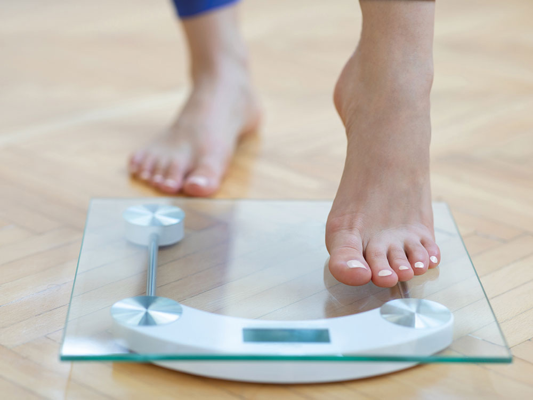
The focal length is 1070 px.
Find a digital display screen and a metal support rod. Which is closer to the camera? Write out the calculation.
Digital display screen: pixel (285, 335), depth ~ 73.1 cm
Metal support rod: pixel (152, 265), depth ~ 82.0 cm
Compare the depths: 73.1 < 82.0
Answer: digital display screen
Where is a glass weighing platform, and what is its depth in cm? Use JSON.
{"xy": [261, 297], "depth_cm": 79.2}
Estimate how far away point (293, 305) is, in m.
0.781
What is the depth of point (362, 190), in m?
0.845
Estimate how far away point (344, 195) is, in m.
0.855
